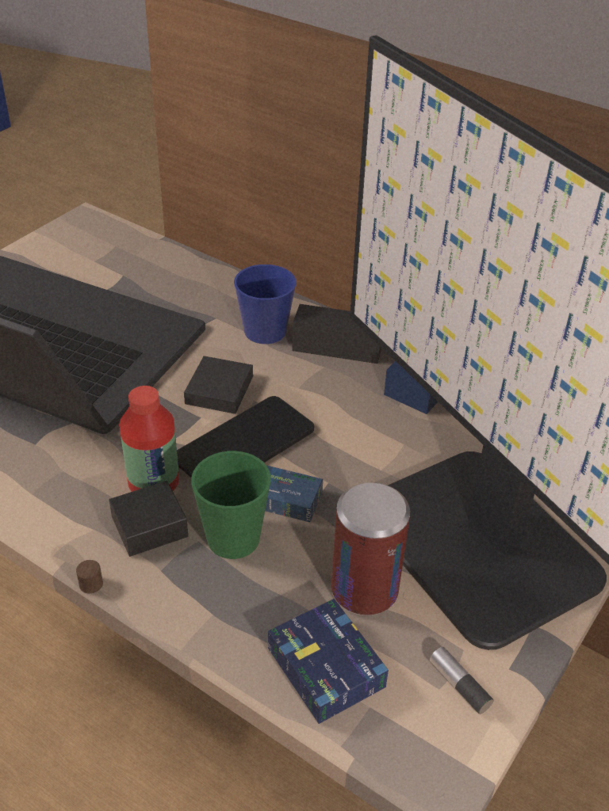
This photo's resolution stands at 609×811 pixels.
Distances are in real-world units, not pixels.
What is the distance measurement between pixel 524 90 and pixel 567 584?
600mm

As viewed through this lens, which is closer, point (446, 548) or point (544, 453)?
point (544, 453)

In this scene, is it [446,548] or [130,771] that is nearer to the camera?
[446,548]

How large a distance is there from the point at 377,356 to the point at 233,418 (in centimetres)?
20.8

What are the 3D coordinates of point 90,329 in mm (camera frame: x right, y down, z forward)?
(-274, -98, 1215)

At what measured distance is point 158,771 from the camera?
1446 mm

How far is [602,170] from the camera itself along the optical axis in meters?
0.667

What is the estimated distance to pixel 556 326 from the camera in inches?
29.76

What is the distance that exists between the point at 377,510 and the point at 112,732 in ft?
2.786

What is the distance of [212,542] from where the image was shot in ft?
3.115

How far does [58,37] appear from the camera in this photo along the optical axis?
3433 mm

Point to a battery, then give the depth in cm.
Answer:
(461, 680), 84.1 cm

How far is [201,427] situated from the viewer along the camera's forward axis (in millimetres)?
1101

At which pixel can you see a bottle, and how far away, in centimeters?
(148, 441), 96.0 centimeters

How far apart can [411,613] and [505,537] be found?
122mm

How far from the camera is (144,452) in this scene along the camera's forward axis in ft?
3.181

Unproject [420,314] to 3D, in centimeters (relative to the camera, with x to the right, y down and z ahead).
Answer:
(11.3, -8.8, 92.3)

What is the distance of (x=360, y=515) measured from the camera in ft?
2.769
